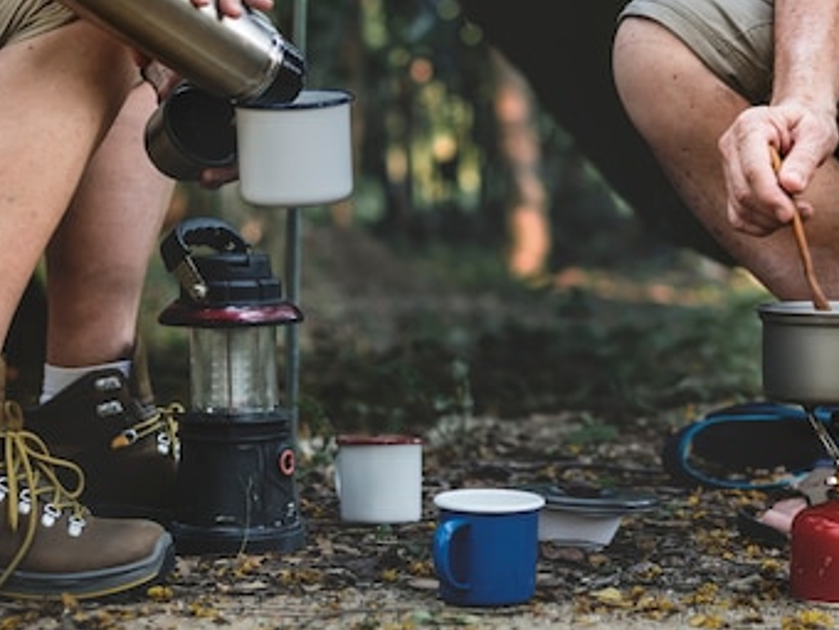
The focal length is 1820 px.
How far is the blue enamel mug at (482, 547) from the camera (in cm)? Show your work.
Edge pixels: (489, 488), (489, 607)
Real size ≈ 12.5 cm
Size in pixels = 607 − 488 = 119 px
Distance = focal length × real size / size in pixels = 1820 × 12.5 / 119 = 191.2 cm
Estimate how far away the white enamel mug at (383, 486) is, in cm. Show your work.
Edge pixels: (378, 435), (378, 525)
Real size ≈ 11.9 cm
Size in pixels = 525 − 435 = 90 px
Distance = focal length × real size / size in pixels = 1820 × 11.9 / 90 = 240.6 cm
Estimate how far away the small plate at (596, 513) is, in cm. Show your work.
Edge pixels: (535, 490), (657, 500)
Real size ≈ 14.9 cm
Size in pixels = √((657 − 535)² + (500 − 490)²) = 122 px
Distance = focal length × real size / size in pixels = 1820 × 14.9 / 122 = 222.3 cm
